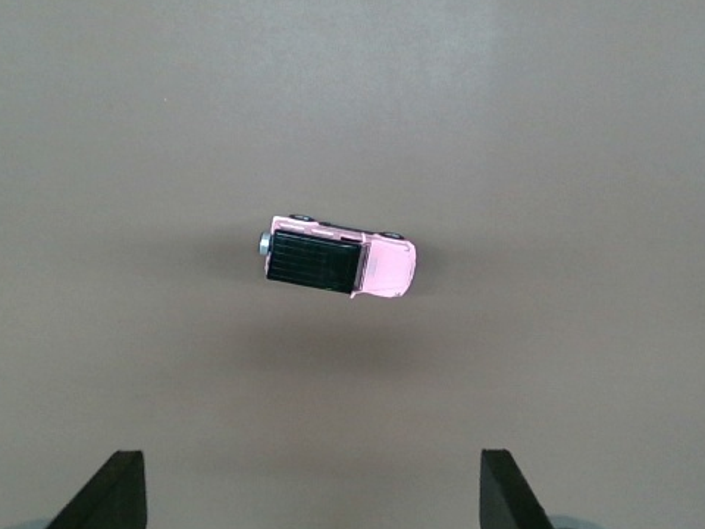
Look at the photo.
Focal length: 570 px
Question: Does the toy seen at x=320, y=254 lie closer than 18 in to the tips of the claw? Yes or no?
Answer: Yes.

